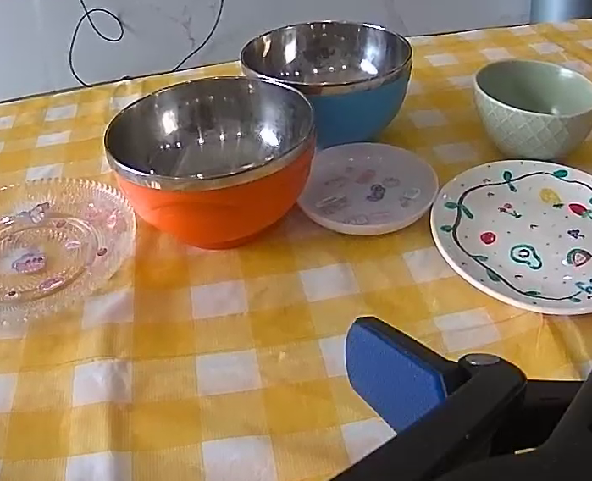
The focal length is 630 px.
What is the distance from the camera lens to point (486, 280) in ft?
1.084

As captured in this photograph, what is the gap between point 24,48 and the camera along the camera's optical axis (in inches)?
56.91

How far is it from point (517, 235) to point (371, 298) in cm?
10.3

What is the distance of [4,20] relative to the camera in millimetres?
1393

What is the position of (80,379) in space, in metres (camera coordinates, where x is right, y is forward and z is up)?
(-0.105, 0.299, -0.072)

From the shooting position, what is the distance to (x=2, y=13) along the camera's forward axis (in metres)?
1.382

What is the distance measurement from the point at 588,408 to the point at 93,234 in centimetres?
35.1

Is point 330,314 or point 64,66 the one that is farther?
point 64,66

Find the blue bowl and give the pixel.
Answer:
(329, 84)

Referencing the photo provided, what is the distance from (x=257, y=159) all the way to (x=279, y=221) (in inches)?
1.63

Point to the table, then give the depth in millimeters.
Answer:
[232,422], 281 millimeters

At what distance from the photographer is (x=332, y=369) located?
0.306 meters

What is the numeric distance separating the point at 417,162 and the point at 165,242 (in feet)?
0.575

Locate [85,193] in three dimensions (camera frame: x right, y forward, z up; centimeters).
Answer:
(-14.9, 43.3, 3.3)

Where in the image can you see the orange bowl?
(211, 160)

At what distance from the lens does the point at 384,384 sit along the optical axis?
0.434 ft

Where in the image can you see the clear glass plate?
(24, 249)

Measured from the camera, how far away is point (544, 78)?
0.453 m

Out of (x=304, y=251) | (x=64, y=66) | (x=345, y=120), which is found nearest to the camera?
(x=304, y=251)

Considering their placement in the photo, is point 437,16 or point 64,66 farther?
point 437,16

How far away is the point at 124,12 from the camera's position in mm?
1465
